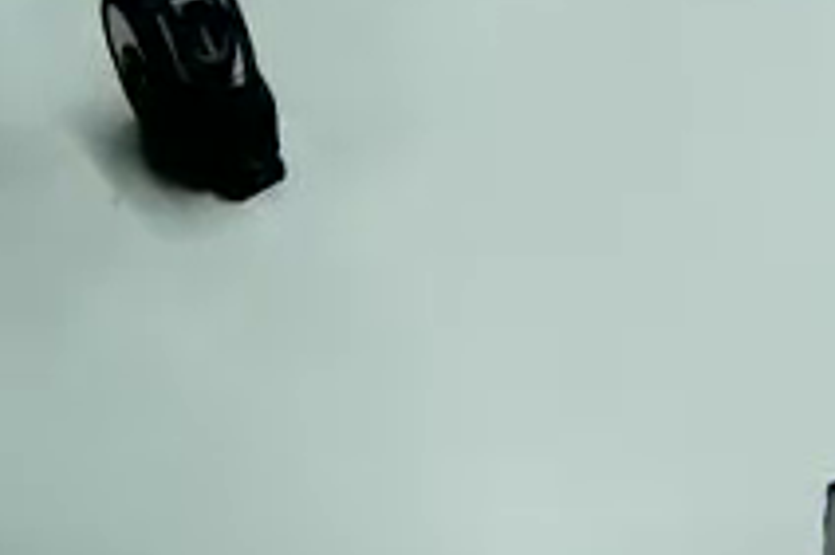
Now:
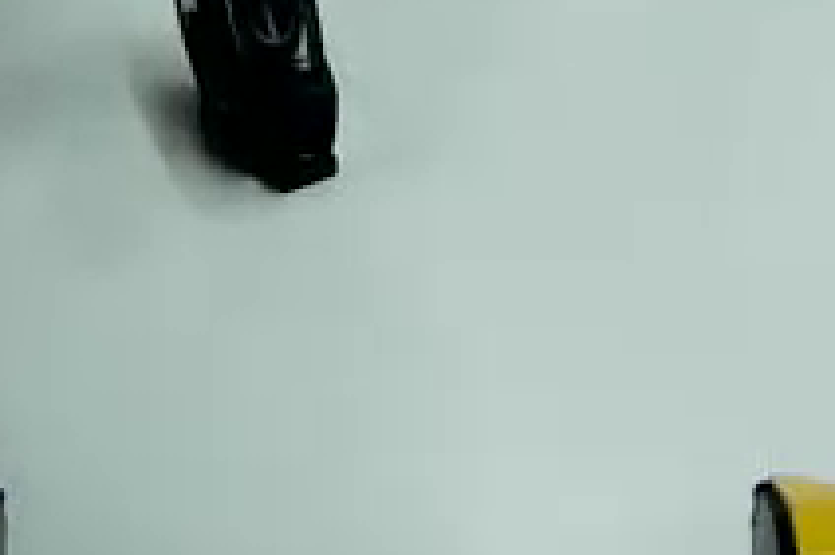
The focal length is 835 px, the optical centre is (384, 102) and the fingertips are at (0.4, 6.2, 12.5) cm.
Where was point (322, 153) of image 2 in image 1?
[270, 159]
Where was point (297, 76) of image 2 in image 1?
[236, 91]
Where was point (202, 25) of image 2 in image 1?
[140, 56]
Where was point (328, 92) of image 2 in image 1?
[268, 102]
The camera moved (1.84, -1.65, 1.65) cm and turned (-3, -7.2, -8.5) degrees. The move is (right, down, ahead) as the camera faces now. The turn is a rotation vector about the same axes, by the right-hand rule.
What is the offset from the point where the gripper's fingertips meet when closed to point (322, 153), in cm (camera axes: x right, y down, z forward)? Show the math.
Same point in image 1: (270, 159)
Lens distortion: small
Without the rotation = (270, 159) rotated by (3, 7.2, 8.5) degrees = (372, 105)
Disparity in x = 372 - 322 = 50 px
Pixels from centre = 372 - 384 = -12 px
Depth = (focal length * move right - pixels from centre * move ahead) / disparity = (835 * 1.84 - (-12) * 1.65) / 50 = (1536.4 - (-19.8)) / 50 = 1556.2 / 50 = 31.1 cm
Right of the camera = (x - centre x) * depth / focal length = (322 - 384) * 31.1 / 835 = -2.3 cm
Down from the camera = (y - centre y) * depth / focal length = (153 - 102) * 31.1 / 835 = 1.9 cm
From the fingertips = (right, down, depth) - fingertips = (-2.3, 1.9, 31.1) - (0.4, 6.2, 12.5) = (-2.7, -4.3, 18.6) cm
Would closing now pinch that exact spot? no
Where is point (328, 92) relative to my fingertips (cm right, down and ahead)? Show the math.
Same point in image 1: (268, 102)
Lens distortion: small
Without the rotation = (268, 102) rotated by (3, 7.2, 8.5) degrees = (378, 49)
Disparity in x = 378 - 328 = 50 px
Pixels from centre = 378 - 384 = -6 px
Depth = (focal length * move right - pixels from centre * move ahead) / disparity = (835 * 1.84 - (-6) * 1.65) / 50 = (1536.4 - (-9.9)) / 50 = 1546.3 / 50 = 30.9 cm
Right of the camera = (x - centre x) * depth / focal length = (328 - 384) * 30.9 / 835 = -2.1 cm
Down from the camera = (y - centre y) * depth / focal length = (92 - 102) * 30.9 / 835 = -0.4 cm
From the fingertips = (right, down, depth) - fingertips = (-2.1, -0.4, 30.9) - (0.4, 6.2, 12.5) = (-2.5, -6.6, 18.4) cm
Would closing now pinch that exact spot? no
